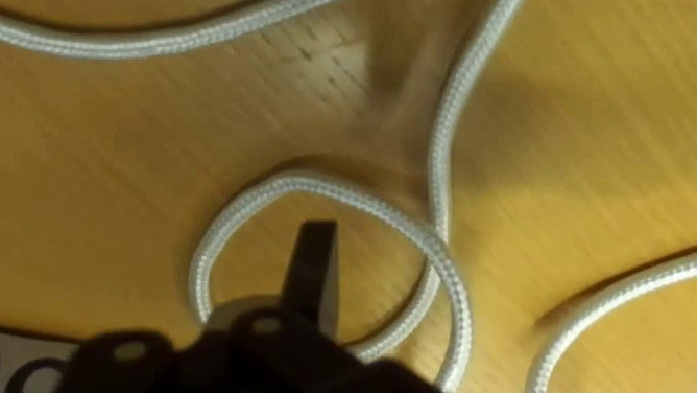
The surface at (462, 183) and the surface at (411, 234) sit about 0.8 inches from each other.
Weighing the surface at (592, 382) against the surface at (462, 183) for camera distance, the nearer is the surface at (462, 183).
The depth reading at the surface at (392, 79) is 7.8 inches.
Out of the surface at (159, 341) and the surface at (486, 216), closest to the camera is the surface at (159, 341).
